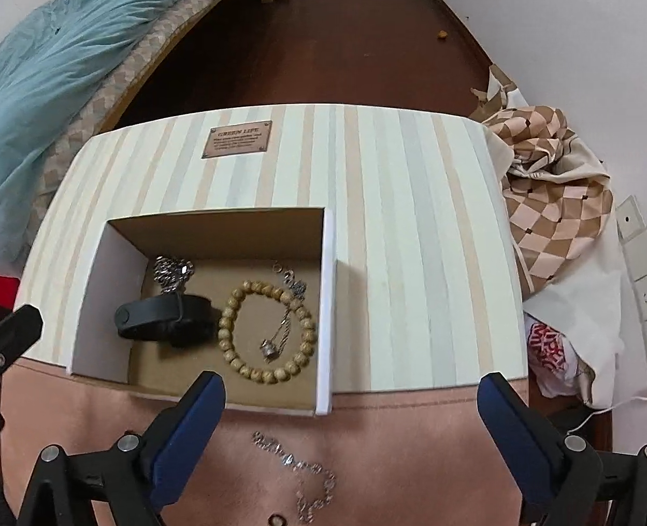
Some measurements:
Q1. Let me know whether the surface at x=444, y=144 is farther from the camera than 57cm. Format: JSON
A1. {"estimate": false}

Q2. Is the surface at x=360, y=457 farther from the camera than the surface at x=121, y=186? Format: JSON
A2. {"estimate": false}

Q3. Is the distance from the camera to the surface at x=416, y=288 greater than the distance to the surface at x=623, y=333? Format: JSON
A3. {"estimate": false}

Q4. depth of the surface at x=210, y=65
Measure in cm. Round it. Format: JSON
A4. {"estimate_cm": 121}

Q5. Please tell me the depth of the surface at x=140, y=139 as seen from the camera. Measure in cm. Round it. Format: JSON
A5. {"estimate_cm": 35}

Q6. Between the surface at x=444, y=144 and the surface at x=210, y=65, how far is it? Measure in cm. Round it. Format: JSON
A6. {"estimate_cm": 137}

